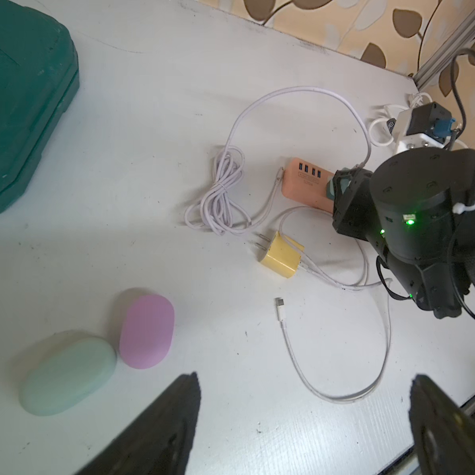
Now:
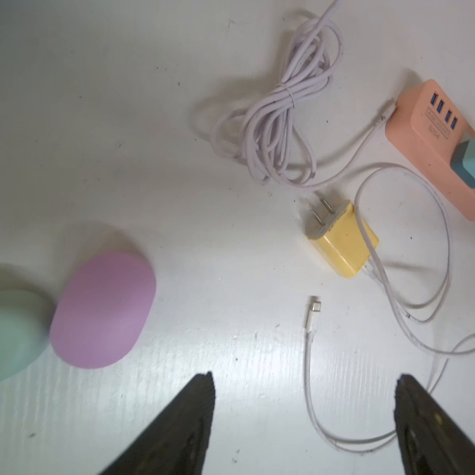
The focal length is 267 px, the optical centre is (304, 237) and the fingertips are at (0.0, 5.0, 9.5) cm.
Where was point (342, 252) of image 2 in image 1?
[282, 260]
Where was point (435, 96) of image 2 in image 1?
[301, 164]
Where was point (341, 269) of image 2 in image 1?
[285, 272]
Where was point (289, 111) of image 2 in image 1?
[224, 195]
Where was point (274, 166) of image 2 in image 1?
[225, 224]
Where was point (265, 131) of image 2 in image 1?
[214, 208]
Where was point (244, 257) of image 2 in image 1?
[223, 285]
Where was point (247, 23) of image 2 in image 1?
[188, 161]
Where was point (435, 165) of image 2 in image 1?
[318, 200]
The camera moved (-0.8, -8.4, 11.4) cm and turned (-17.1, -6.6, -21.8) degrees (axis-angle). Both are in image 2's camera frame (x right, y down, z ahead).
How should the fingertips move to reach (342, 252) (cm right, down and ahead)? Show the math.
Same point in image 1: (282, 260)
Lens distortion: small
Without the rotation = (282, 260) rotated by (17.1, 6.6, 21.8) degrees = (320, 177)
Disparity in y = 177 - 252 = -75 px
Pixels from centre = 177 - 237 = -60 px
Depth = (focal length * move down - pixels from centre * move ahead) / disparity = (267 * (-8.4) - (-60) * 11.4) / (-75) = (-2242.8 - (-684)) / (-75) = -1558.8 / (-75) = 20.8 cm
Right of the camera = (x - centre x) * depth / focal length = (342 - 304) * 20.8 / 267 = 3.0 cm
Down from the camera = (y - centre y) * depth / focal length = (252 - 237) * 20.8 / 267 = 1.2 cm
From the fingertips = (right, down, depth) - fingertips = (3.0, 1.2, 20.8) - (0.0, 5.0, 9.5) = (3.0, -3.8, 11.3) cm
Between the fingers? no
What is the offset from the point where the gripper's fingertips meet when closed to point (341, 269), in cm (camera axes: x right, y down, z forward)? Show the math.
Same point in image 1: (285, 272)
Lens distortion: small
Without the rotation = (285, 272) rotated by (17.1, 6.6, 21.8) degrees = (319, 190)
Disparity in y = 190 - 269 = -79 px
Pixels from centre = 190 - 237 = -47 px
Depth = (focal length * move down - pixels from centre * move ahead) / disparity = (267 * (-8.4) - (-47) * 11.4) / (-79) = (-2242.8 - (-535.8)) / (-79) = -1707 / (-79) = 21.6 cm
Right of the camera ≈ 3.0 cm
Down from the camera ≈ 2.4 cm
From the fingertips = (right, down, depth) - fingertips = (3.0, 2.4, 21.6) - (0.0, 5.0, 9.5) = (3.0, -2.6, 12.1) cm
Between the fingers? no
